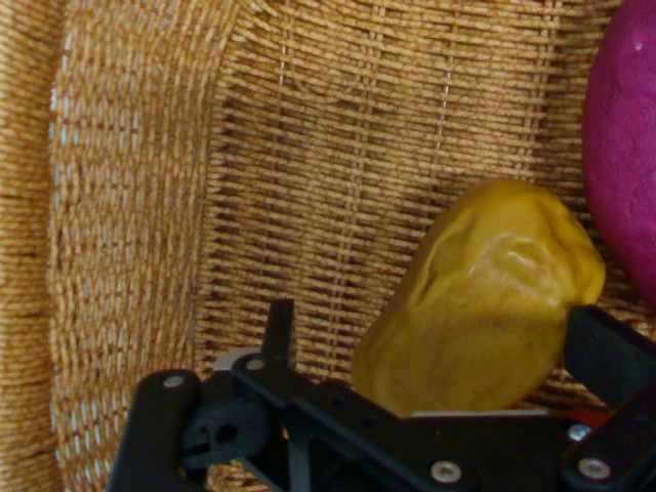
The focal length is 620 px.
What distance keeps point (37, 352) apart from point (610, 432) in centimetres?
18.9

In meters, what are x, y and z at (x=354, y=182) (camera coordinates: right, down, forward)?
(0.010, -0.024, 0.239)

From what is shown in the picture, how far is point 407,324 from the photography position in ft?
0.65

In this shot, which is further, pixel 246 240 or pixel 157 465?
pixel 246 240

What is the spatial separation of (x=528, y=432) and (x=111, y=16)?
18.7cm

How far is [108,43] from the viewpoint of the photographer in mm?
217

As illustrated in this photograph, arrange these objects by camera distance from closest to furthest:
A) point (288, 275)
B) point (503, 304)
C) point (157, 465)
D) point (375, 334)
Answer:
point (157, 465), point (503, 304), point (375, 334), point (288, 275)

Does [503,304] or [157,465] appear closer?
[157,465]

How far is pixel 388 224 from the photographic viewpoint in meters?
0.24

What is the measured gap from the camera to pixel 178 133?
24.3 cm

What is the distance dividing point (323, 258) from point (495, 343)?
0.275 feet

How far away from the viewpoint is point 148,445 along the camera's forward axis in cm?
10.9

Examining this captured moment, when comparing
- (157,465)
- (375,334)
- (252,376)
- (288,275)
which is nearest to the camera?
(157,465)

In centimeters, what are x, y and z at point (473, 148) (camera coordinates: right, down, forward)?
(5.3, -3.6, 22.7)

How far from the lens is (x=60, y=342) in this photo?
0.751 ft

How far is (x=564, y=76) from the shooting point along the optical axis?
0.22 metres

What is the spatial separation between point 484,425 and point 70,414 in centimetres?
17.9

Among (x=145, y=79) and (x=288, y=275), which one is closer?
(x=145, y=79)

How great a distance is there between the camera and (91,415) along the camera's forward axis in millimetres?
246

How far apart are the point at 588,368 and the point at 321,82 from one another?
13.7 cm

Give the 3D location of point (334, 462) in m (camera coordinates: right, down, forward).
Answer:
(0.001, 0.040, 0.114)

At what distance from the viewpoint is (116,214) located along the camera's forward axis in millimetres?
238

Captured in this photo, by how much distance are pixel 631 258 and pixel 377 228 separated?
89 millimetres
